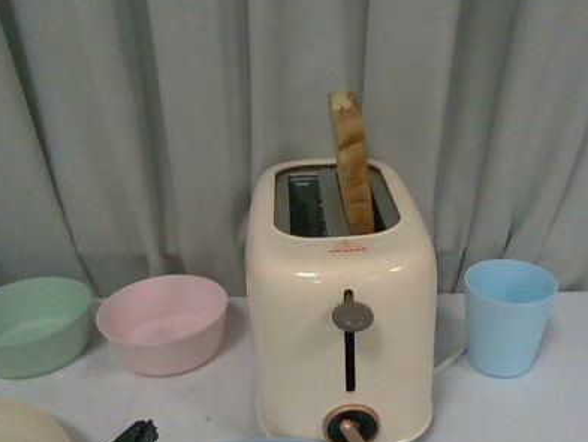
Q: Measure the light blue cup for me, longest side. [centimetres]
A: 10.3 centimeters
Q: Please work out how wide the light blue cup is. [centimetres]
A: 6.6 centimeters
Q: So how far away from us is the light blue cup in this picture (centimetres)?
A: 48.6 centimeters
Q: From where this photo was taken, how far away is the toaster (centimetres)?
A: 36.2 centimeters
Q: Can you measure the light blue cup at column 497, row 324 to the toaster at column 341, row 301 (centimetres)?
A: 18.1 centimeters
